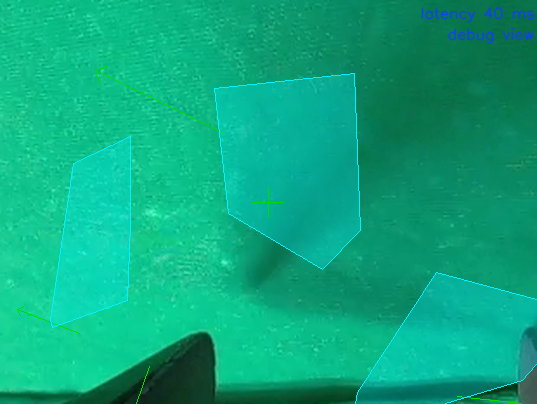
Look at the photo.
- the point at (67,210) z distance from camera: 166 millimeters
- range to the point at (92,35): 129 millimeters
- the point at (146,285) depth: 174 millimeters
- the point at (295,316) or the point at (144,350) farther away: the point at (144,350)
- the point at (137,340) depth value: 191 millimeters
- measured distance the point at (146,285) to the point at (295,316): 39 millimeters
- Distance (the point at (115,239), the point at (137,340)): 38 millimeters
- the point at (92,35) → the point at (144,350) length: 95 millimeters
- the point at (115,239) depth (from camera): 167 millimeters
